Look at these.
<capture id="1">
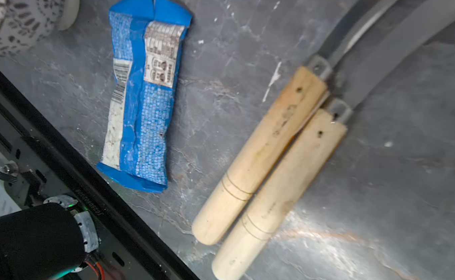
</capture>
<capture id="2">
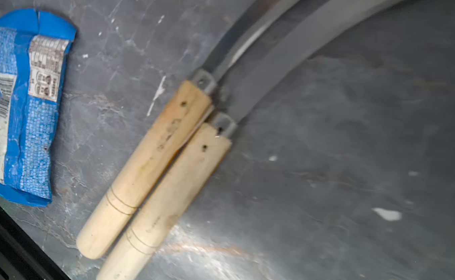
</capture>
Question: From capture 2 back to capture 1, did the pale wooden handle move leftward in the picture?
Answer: no

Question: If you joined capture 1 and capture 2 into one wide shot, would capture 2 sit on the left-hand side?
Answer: no

